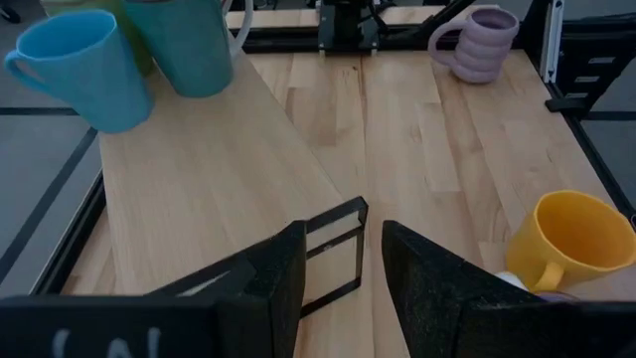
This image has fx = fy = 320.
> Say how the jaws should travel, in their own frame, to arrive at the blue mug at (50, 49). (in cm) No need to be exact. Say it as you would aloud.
left twenty-eight centimetres / up seven centimetres / forward twenty-five centimetres
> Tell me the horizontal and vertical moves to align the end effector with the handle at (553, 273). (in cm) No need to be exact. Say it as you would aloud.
right twenty-one centimetres / down thirteen centimetres
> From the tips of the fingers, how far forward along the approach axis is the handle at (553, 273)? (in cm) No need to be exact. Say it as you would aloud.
sixteen centimetres
